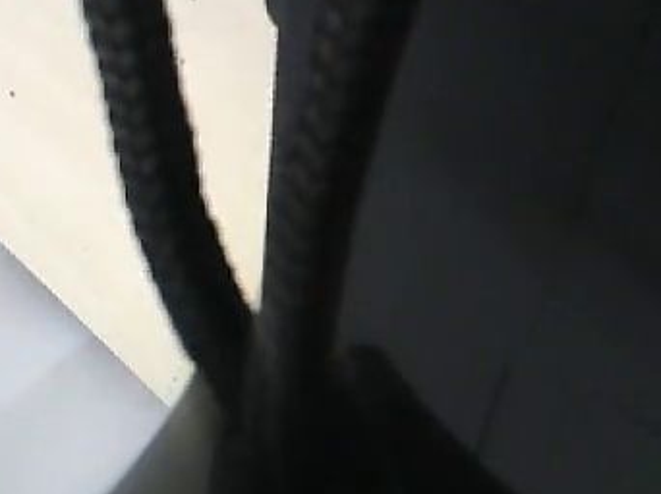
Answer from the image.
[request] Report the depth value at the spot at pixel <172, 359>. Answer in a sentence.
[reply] The distance between the lens and the spot at pixel <172, 359> is 436 millimetres.
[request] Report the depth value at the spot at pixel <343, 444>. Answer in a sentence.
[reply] The distance between the lens and the spot at pixel <343, 444> is 102 millimetres.
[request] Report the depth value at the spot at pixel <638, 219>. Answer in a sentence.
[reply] The distance between the lens and the spot at pixel <638, 219> is 147 millimetres.
